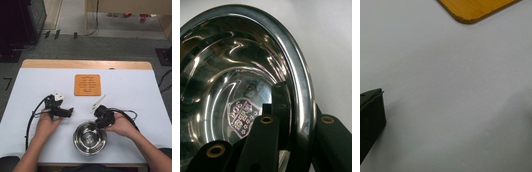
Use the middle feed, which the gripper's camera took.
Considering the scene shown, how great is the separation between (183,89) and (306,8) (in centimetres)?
14.2

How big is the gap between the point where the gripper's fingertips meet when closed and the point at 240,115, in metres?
0.048

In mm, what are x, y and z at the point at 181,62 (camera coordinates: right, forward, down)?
(-81, 153, -22)

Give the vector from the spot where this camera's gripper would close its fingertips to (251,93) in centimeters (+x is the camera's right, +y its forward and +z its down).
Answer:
(-2.7, 2.3, 0.0)

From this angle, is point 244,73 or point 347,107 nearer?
point 347,107

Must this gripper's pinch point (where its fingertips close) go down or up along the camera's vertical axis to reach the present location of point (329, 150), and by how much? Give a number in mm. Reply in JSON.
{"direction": "down", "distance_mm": 17}

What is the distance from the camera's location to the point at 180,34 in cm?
13.3

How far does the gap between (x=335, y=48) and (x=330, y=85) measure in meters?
0.031

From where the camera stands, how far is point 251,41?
121 millimetres

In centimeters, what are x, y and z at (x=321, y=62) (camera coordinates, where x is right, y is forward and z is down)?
(4.5, 12.2, -1.9)

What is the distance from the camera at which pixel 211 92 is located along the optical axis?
0.163 m

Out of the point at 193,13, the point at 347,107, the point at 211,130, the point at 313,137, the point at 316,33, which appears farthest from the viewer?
the point at 193,13

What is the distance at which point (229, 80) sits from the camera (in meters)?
0.154

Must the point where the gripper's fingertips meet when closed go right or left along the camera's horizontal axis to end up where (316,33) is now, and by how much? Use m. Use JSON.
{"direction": "right", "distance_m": 0.028}

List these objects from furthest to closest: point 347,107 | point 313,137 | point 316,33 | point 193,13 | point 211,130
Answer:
point 193,13 → point 211,130 → point 316,33 → point 347,107 → point 313,137

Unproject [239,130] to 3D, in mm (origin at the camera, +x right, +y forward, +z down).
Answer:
(-22, 133, 38)

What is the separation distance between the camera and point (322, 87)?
0.118m

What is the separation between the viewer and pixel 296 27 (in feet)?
0.457

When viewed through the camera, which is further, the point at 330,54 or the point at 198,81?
the point at 198,81

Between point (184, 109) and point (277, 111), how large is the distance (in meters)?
0.122

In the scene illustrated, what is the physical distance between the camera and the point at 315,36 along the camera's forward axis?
0.424 ft

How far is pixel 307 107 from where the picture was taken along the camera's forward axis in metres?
0.070

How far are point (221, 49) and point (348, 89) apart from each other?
0.114 meters

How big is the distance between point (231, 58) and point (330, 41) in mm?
89

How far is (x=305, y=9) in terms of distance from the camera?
139 mm

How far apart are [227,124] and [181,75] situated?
0.223 ft
